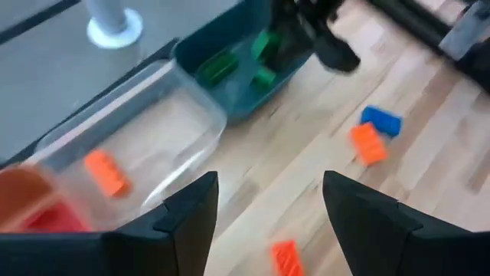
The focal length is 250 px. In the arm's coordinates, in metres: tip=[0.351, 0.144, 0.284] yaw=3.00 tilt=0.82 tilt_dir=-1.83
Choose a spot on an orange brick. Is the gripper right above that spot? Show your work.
Orange brick: pixel (109, 176)
Going straight down, the gripper lands at: (232, 240)
Gap right in the picture ≈ -0.168 m
Gap up in the picture ≈ 0.073 m
Picture right, in the arm's axes = (cos(yaw), sin(yaw)) = (cos(3.00), sin(3.00)) = (-0.990, 0.141)
Picture up, in the arm's axes = (-sin(yaw), cos(yaw)) = (-0.141, -0.990)
Move = gap right × picture right + gap up × picture up = -0.168 × (-0.990, 0.141) + 0.073 × (-0.141, -0.990) = (0.156, -0.096) m
New position = tip + move = (0.351, 0.144) + (0.156, -0.096) = (0.507, 0.048) m
Length of the move = √(0.156² + (-0.096)²) = 0.183 m
Lined up (within 0.02 m)? 0.183 ≥ 0.02, so no
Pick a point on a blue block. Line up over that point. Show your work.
Blue block: pixel (387, 122)
Going straight down, the gripper lands at: (232, 240)
Gap right in the picture ≈ 0.262 m
Gap up in the picture ≈ 0.189 m
Picture right, in the arm's axes = (cos(yaw), sin(yaw)) = (cos(3.00), sin(3.00)) = (-0.990, 0.141)
Picture up, in the arm's axes = (-sin(yaw), cos(yaw)) = (-0.141, -0.990)
Move = gap right × picture right + gap up × picture up = 0.262 × (-0.990, 0.141) + 0.189 × (-0.141, -0.990) = (-0.286, -0.150) m
New position = tip + move = (0.351, 0.144) + (-0.286, -0.150) = (0.065, -0.006) m
Length of the move = √((-0.286)² + (-0.150)²) = 0.323 m
Lined up before moving (within 0.02 m)? 0.323 ≥ 0.02, so no
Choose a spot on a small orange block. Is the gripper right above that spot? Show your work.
Small orange block: pixel (366, 139)
Going straight down, the gripper lands at: (232, 240)
Gap right in the picture ≈ 0.217 m
Gap up in the picture ≈ 0.155 m
Picture right, in the arm's axes = (cos(yaw), sin(yaw)) = (cos(3.00), sin(3.00)) = (-0.990, 0.141)
Picture up, in the arm's axes = (-sin(yaw), cos(yaw)) = (-0.141, -0.990)
Move = gap right × picture right + gap up × picture up = 0.217 × (-0.990, 0.141) + 0.155 × (-0.141, -0.990) = (-0.237, -0.123) m
New position = tip + move = (0.351, 0.144) + (-0.237, -0.123) = (0.114, 0.021) m
Length of the move = √((-0.237)² + (-0.123)²) = 0.267 m
Lined up (within 0.02 m)? 0.267 ≥ 0.02, so no
